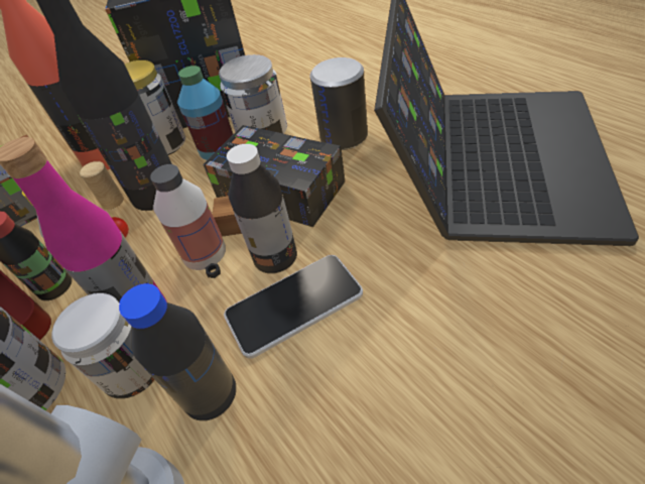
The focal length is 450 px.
lens-to-point at (298,67) distance: 862 mm
far object the bottle near (74,225) vs the box near (293,166): the box
camera range to the cylinder near (102,185): 620 mm
3D distance between the bottle near (74,225) and the box near (293,166): 260 mm
distant one of the laptop near (497,154), the point at (593,229): the laptop near (497,154)
